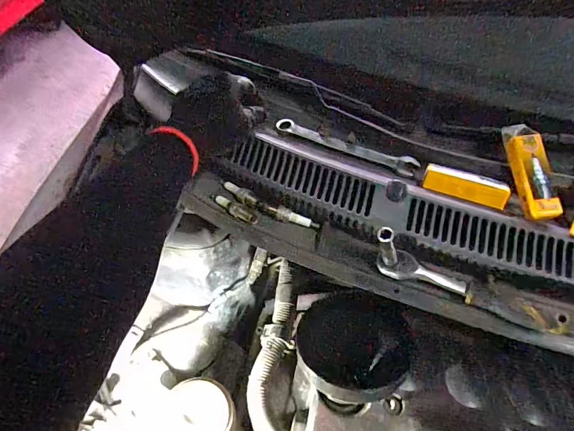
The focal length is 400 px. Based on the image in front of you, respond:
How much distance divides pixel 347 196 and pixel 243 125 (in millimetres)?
147

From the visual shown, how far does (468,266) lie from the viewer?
40.6 centimetres

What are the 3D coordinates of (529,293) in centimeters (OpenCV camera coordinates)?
(23.4, 7.5, 39.0)

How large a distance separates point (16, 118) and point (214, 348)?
186.2cm

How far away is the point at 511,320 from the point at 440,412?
0.179 m

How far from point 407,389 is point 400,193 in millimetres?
256

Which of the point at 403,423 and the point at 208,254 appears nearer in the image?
the point at 403,423

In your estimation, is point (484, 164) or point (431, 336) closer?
point (484, 164)

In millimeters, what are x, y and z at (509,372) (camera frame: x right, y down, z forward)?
(292, 205, 528)

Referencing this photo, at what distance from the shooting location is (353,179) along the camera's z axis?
1.451ft

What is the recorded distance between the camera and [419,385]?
51.2 cm

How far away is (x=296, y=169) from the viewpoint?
18.04 inches

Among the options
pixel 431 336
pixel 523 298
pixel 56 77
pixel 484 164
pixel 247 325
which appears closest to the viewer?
pixel 523 298

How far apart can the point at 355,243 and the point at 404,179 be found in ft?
0.289

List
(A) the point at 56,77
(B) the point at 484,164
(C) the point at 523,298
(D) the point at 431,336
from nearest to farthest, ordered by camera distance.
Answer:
(C) the point at 523,298 → (B) the point at 484,164 → (D) the point at 431,336 → (A) the point at 56,77

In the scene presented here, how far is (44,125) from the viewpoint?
2.044 m

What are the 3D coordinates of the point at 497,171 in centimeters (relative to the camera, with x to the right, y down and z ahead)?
(23.1, -4.9, 44.2)

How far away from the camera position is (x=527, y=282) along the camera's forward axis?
392 millimetres

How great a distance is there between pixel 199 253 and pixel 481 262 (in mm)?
357

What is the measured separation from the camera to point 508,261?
0.399 metres

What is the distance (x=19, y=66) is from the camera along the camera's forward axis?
204.6cm

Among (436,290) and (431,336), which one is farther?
(431,336)

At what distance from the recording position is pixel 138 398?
21.77 inches
